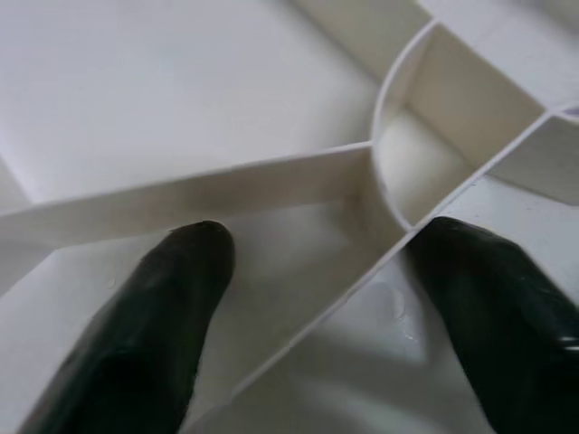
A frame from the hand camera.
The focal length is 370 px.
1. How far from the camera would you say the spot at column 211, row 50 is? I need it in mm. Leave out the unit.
132
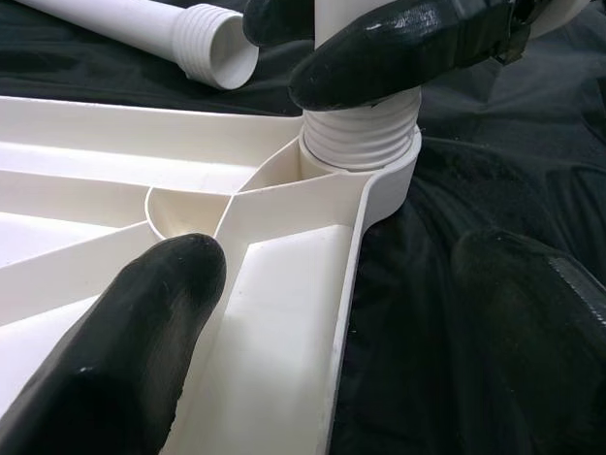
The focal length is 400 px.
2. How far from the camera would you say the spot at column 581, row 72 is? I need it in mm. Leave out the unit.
247
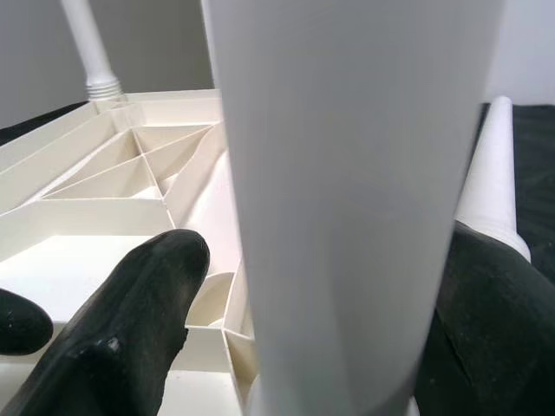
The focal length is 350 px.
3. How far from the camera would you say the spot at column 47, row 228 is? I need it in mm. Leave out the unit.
258
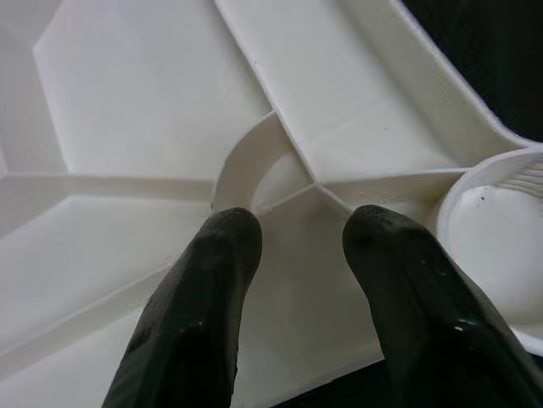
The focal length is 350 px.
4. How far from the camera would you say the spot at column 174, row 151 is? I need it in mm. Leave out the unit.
147
